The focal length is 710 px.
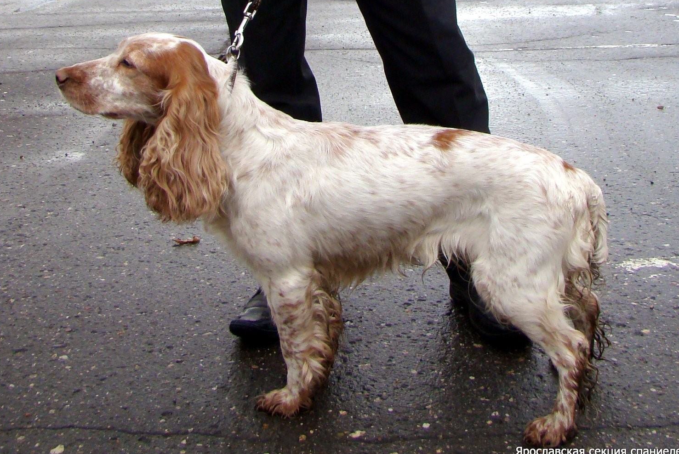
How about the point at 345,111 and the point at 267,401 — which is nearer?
the point at 267,401

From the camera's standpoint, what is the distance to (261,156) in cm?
238

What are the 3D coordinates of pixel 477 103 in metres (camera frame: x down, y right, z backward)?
(-0.50, 0.56, -2.87)

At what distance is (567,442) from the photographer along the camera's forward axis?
7.54 feet

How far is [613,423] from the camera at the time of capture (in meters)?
2.36

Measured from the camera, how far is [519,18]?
30.0ft

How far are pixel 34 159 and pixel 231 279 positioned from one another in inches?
91.3

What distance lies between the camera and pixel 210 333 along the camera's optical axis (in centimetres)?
295

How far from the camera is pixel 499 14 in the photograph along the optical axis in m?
9.45

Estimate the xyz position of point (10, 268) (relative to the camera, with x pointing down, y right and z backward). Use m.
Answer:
(0.20, -1.58, -3.44)

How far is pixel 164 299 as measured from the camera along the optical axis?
3.19 m

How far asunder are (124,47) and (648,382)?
7.09 ft

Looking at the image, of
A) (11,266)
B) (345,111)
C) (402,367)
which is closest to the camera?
(402,367)

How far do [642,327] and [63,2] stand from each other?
11543mm

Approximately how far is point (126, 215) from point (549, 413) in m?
2.59

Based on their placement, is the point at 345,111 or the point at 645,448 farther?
the point at 345,111

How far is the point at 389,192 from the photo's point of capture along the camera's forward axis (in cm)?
235

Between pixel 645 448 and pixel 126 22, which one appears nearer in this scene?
pixel 645 448

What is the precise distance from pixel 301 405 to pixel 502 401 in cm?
71

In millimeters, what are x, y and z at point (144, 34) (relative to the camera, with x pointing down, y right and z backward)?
(-648, -656, -2405)

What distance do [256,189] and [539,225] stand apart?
914mm

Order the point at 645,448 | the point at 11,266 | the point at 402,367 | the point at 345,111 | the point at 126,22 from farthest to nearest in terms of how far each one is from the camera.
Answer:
1. the point at 126,22
2. the point at 345,111
3. the point at 11,266
4. the point at 402,367
5. the point at 645,448

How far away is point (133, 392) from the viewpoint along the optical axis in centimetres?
258
